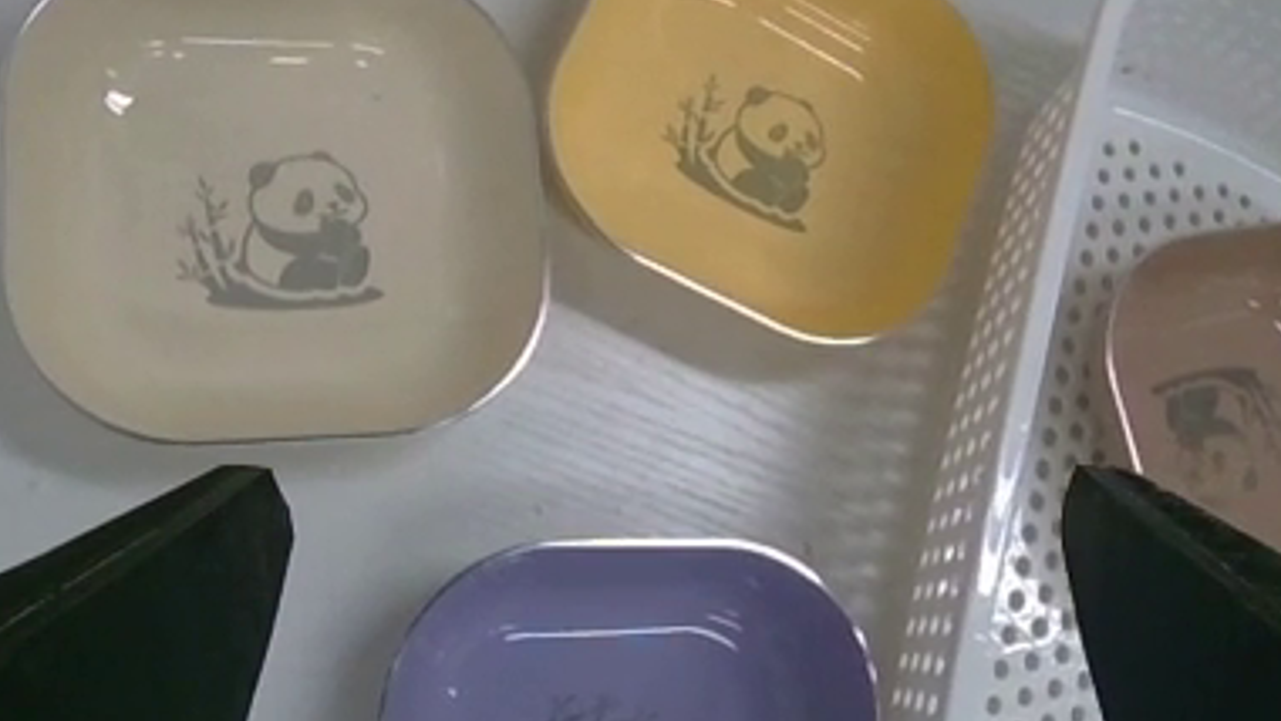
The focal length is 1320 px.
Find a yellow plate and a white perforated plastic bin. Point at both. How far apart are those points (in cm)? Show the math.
Yellow plate: at (766, 109), depth: about 45.7 cm
White perforated plastic bin: at (1262, 85), depth: about 49.9 cm
Difference in the image plane: about 19.1 cm
Depth difference = 49.9 - 45.7 = 4.2 cm
Distance = sqrt(difference in the image plane^2 + depth difference^2) = sqrt(19.1^2 + 4.2^2) = 19.6 cm
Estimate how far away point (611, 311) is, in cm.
42.2
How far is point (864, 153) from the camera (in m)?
0.465
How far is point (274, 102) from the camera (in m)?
0.400
